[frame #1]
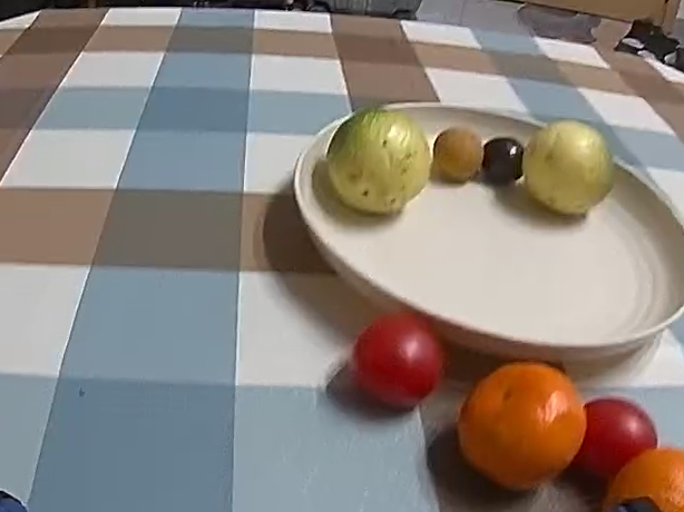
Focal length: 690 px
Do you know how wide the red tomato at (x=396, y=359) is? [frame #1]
The width of the red tomato at (x=396, y=359) is 0.033 metres.

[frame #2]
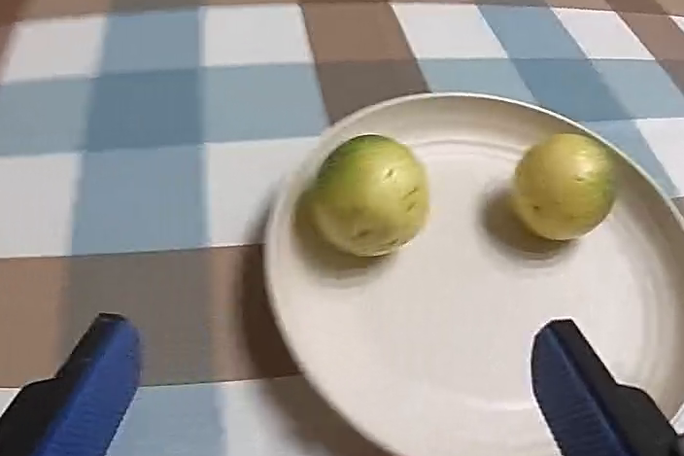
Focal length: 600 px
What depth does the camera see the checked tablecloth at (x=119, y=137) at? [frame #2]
Measured from the camera, the checked tablecloth at (x=119, y=137) is 0.298 metres away.

